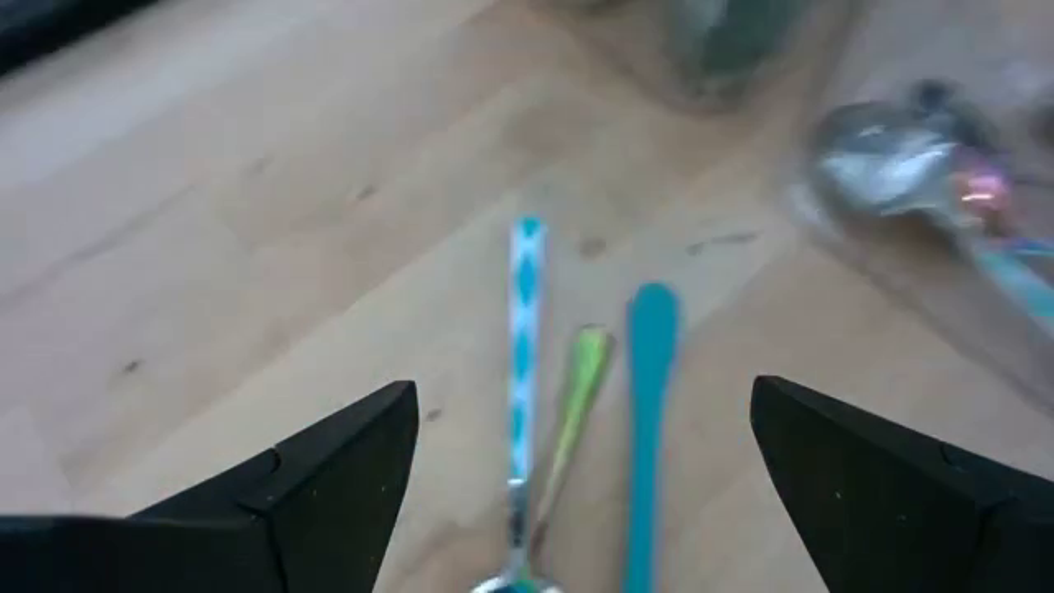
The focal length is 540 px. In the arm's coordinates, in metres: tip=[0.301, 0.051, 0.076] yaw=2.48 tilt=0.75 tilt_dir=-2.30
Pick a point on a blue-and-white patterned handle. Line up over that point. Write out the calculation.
Blue-and-white patterned handle: pixel (524, 328)
Spot straight below the gripper: (548, 450)
Gap right in the image ~ -0.008 m
Gap up in the image ~ 0.044 m
Image right, in the arm's axes = (cos(yaw), sin(yaw)) = (cos(2.48), sin(2.48)) = (-0.789, 0.614)
Image up, in the arm's axes = (-sin(yaw), cos(yaw)) = (-0.614, -0.789)
Move = gap right * image right + gap up * image up = -0.008 * (-0.789, 0.614) + 0.044 * (-0.614, -0.789) = (-0.021, -0.040) m
Target = tip + move = (0.301, 0.051) + (-0.021, -0.040) = (0.280, 0.011) m
Distance to move = sqrt((-0.021)**2 + (-0.040)**2) = 0.045 m
Lined up already (within 0.02 m)? 0.045 >= 0.02, so no
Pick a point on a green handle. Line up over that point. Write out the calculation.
Green handle: pixel (573, 397)
Spot straight below the gripper: (548, 450)
Gap right in the image ~ 0.009 m
Gap up in the image ~ 0.019 m
Image right, in the arm's axes = (cos(yaw), sin(yaw)) = (cos(2.48), sin(2.48)) = (-0.789, 0.614)
Image up, in the arm's axes = (-sin(yaw), cos(yaw)) = (-0.614, -0.789)
Move = gap right * image right + gap up * image up = 0.009 * (-0.789, 0.614) + 0.019 * (-0.614, -0.789) = (-0.019, -0.009) m
Target = tip + move = (0.301, 0.051) + (-0.019, -0.009) = (0.282, 0.042) m
Distance to move = sqrt((-0.019)**2 + (-0.009)**2) = 0.021 m
Lined up already (within 0.02 m)? 0.021 >= 0.02, so no
